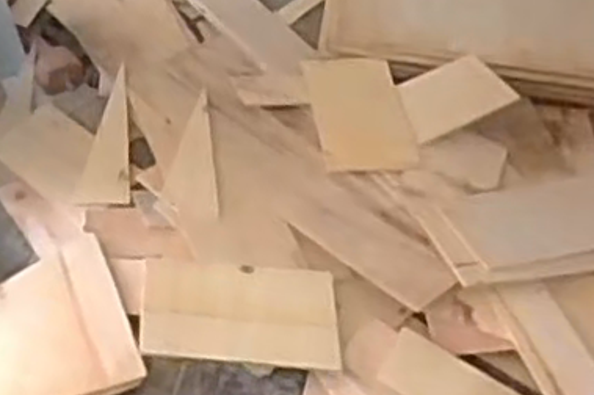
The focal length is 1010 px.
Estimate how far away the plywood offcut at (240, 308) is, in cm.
154.6
